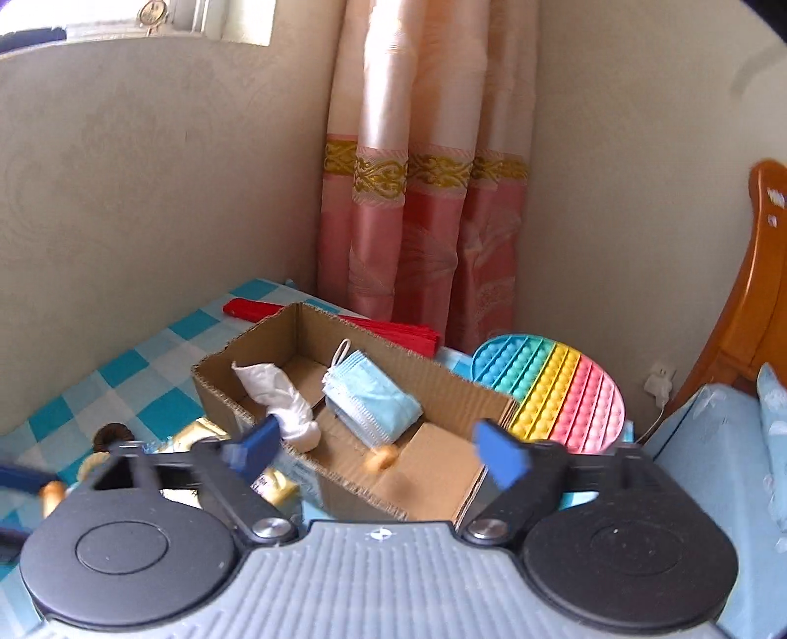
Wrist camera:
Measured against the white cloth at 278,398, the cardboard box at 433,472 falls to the right in the image.
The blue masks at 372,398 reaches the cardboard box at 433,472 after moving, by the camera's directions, 0.051 m right, 0.059 m down and 0.023 m back.
